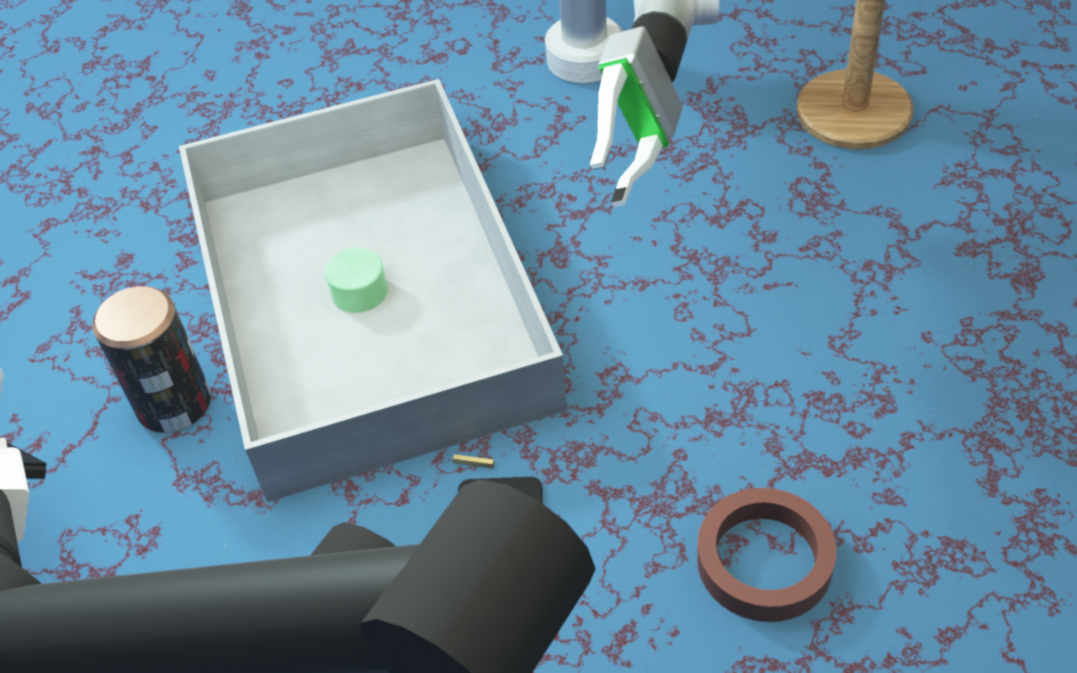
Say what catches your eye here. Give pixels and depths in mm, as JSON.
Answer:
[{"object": "can", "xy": [152, 358], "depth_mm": 1030}, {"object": "cylinder", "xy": [356, 279], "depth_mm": 1157}]

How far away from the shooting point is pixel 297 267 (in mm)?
1220

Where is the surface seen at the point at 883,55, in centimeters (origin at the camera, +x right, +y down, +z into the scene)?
(36.7, -30.0, 136.9)

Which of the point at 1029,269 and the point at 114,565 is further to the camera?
the point at 1029,269

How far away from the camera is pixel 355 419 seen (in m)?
1.01

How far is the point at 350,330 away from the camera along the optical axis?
116.4 centimetres

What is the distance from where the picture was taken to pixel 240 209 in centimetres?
127.6

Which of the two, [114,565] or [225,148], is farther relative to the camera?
[225,148]

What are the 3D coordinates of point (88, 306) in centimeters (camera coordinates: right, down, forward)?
(-42.3, -2.8, 120.9)

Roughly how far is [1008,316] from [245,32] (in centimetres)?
88.8

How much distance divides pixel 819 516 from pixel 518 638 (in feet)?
1.50

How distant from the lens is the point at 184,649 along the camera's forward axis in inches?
25.63

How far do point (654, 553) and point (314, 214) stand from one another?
50.1cm

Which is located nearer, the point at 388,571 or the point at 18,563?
the point at 388,571

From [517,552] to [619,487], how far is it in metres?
0.45

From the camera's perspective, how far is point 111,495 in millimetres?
1067

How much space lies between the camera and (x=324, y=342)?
3.792ft

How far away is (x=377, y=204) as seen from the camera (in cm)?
126.8
